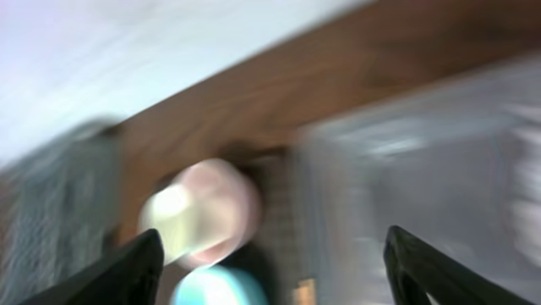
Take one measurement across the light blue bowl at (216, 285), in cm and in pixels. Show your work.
Real span ≈ 9.6 cm
Opposite edges: (177, 285), (259, 285)
Span in pixels = 259 - 177 = 82 px
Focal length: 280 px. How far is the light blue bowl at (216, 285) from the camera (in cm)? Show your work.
Distance from the camera = focal length * real span / span in pixels = 280 * 9.6 / 82 = 32.8 cm
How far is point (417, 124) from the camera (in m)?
0.248
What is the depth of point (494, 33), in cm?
22.8
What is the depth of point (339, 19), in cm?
31.4
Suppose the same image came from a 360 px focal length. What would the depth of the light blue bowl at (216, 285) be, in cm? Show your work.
Distance from the camera = focal length * real span / span in pixels = 360 * 9.6 / 82 = 42.1 cm
